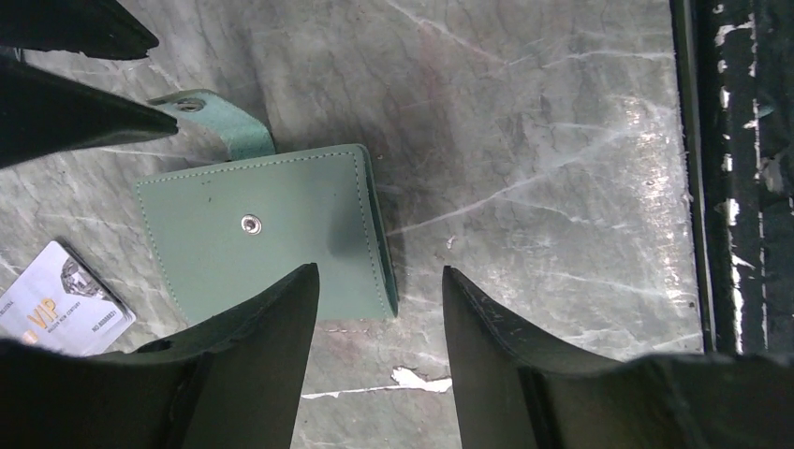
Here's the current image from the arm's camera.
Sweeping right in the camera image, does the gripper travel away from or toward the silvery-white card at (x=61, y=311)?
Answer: away from
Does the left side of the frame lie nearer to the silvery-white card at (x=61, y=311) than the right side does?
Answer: yes
